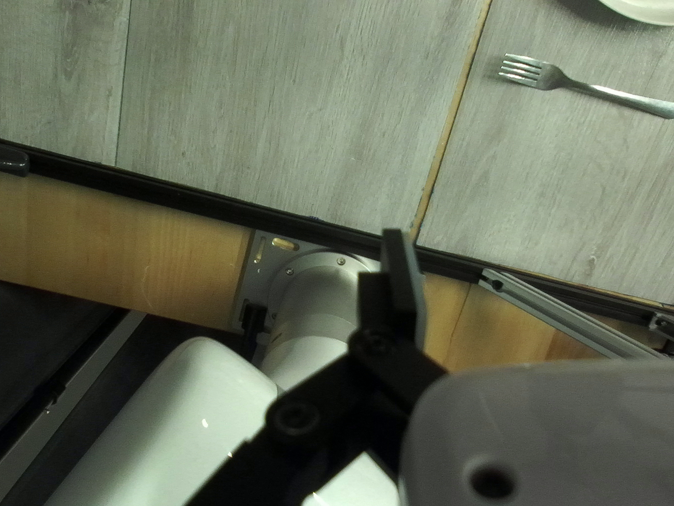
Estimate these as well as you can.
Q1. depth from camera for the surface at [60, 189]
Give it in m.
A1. 0.524 m

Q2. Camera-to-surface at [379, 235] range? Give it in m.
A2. 0.526 m

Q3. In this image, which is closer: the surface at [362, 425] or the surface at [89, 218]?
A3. The surface at [362, 425]

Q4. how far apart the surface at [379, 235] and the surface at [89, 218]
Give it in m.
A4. 0.304 m

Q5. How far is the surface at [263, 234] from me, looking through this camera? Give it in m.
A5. 0.525 m

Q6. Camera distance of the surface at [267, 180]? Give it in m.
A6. 0.509 m

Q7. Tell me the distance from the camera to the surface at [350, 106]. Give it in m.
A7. 0.480 m

